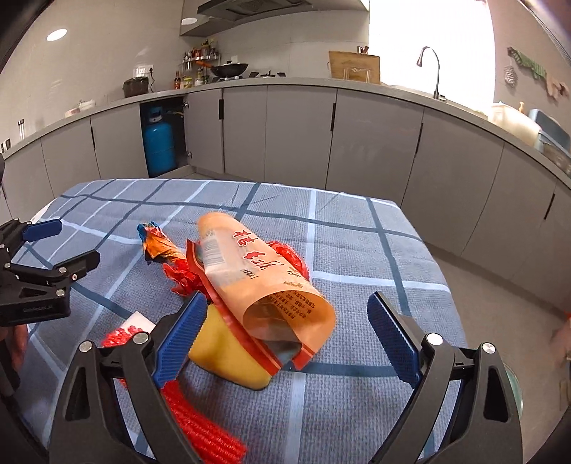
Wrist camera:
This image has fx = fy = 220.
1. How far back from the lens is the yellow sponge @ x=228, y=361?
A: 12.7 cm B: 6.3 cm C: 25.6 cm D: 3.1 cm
A
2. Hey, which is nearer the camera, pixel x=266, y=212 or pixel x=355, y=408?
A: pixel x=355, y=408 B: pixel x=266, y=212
A
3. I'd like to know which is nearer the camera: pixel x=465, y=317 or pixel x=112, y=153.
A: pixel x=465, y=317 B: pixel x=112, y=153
A
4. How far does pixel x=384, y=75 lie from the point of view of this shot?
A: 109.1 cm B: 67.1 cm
A
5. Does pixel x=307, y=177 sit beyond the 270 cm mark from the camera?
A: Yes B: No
B
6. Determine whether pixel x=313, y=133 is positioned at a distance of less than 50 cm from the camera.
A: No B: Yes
A
